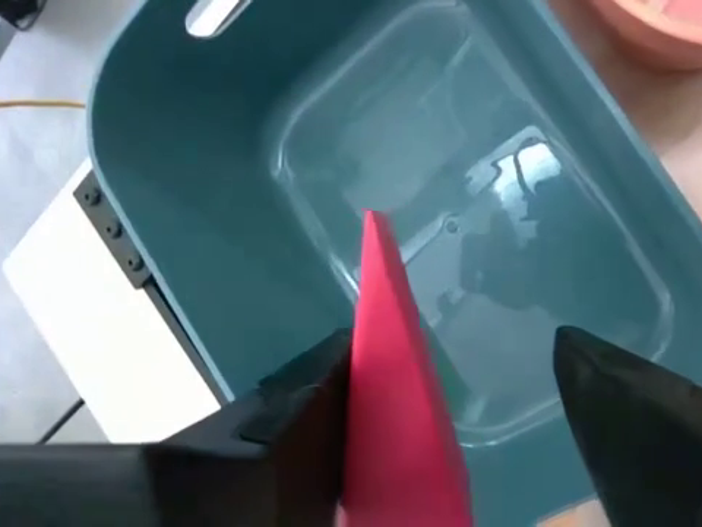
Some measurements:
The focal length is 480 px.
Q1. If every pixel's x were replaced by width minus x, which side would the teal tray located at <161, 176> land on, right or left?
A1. right

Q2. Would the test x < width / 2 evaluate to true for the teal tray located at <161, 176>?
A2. yes

